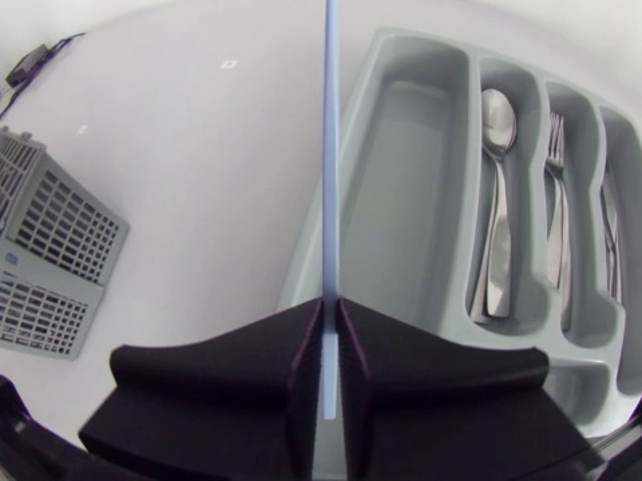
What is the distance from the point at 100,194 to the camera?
0.841 feet

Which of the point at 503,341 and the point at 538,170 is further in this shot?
the point at 538,170

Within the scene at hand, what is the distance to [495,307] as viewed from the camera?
6.94 inches

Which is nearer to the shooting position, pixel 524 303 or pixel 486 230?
pixel 524 303

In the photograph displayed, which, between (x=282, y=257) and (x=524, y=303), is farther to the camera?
(x=282, y=257)

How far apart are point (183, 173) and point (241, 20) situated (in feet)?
0.943

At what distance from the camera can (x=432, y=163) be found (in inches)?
8.86

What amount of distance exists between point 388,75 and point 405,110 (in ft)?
0.125

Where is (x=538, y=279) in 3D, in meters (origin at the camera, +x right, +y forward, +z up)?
(0.133, 0.152, -0.026)

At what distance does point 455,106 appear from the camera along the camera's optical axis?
8.70 inches

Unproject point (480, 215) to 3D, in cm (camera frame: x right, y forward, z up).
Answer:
(11.8, 20.3, 1.7)

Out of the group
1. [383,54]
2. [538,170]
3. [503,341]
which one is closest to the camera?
[503,341]

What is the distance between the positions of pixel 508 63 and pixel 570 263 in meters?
0.177

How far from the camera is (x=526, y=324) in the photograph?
143mm

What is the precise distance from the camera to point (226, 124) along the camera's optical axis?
0.267 m

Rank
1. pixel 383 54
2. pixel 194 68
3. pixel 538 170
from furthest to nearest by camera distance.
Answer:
pixel 194 68 → pixel 383 54 → pixel 538 170

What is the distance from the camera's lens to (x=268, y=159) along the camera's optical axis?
0.805ft

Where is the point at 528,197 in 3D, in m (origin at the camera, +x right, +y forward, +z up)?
(0.153, 0.185, 0.030)

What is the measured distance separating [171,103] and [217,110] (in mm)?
72

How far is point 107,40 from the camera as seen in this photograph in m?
0.438

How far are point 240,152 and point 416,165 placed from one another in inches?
5.87

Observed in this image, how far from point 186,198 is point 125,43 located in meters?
0.463

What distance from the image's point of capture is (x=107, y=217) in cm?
20.3
